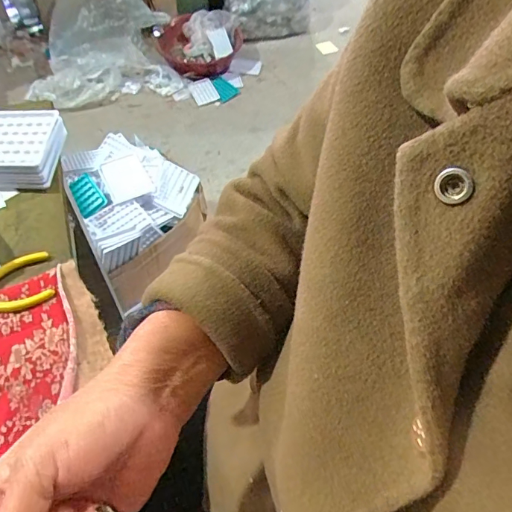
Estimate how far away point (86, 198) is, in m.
0.924
